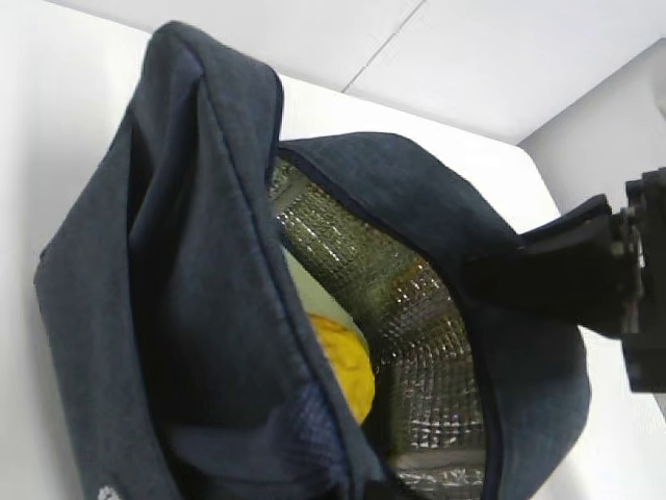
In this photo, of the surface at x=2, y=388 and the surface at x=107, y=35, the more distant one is the surface at x=107, y=35.
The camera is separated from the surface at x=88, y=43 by 40.0 centimeters.
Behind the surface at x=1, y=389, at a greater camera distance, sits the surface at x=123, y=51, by 16.7 centimeters.
